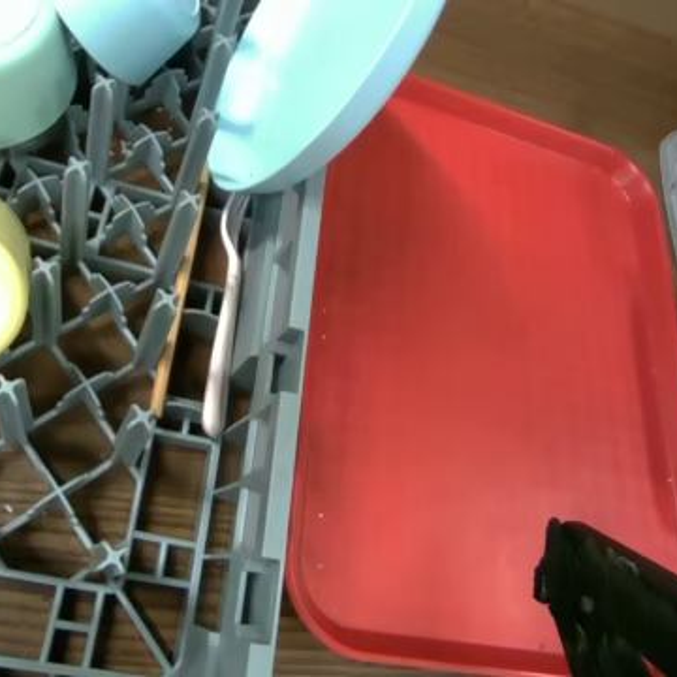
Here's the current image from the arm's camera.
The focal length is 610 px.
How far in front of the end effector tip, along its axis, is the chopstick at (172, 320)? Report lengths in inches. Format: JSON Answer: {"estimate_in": 6.8}
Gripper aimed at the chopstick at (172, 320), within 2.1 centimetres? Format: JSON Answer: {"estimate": false}
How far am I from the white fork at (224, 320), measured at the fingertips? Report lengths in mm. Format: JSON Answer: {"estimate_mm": 247}
